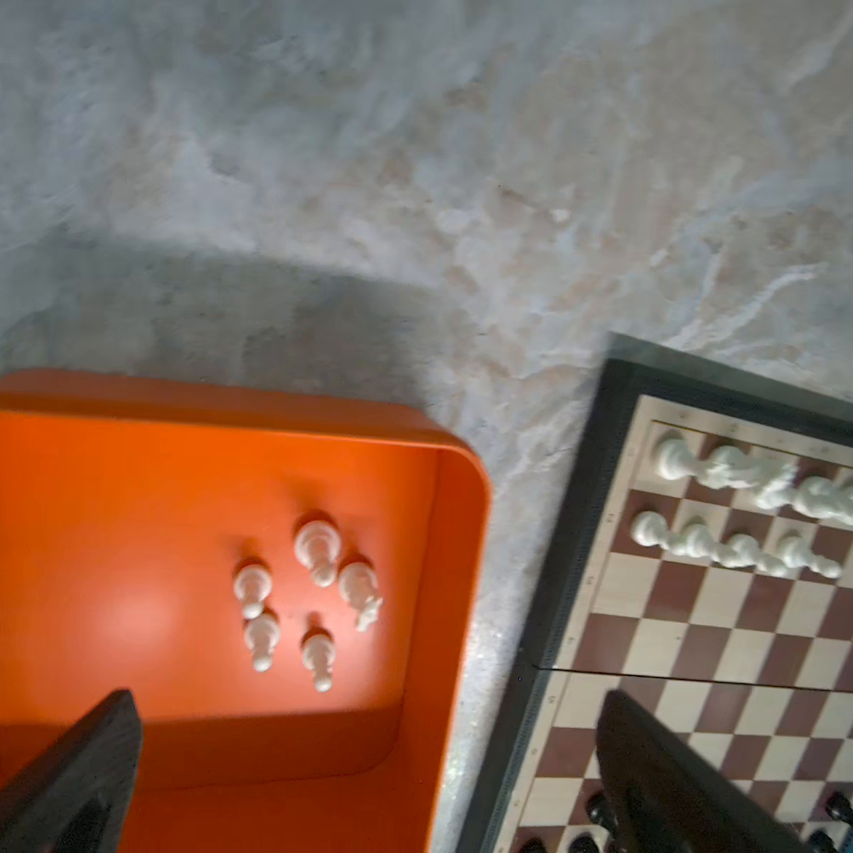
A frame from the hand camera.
**If the white pawn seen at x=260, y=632 were shoved to the left across the picture, would it head toward the middle or the edge?**
the edge

**If the gripper must move away from the white pawn, should it shift right or left in this view?**
right

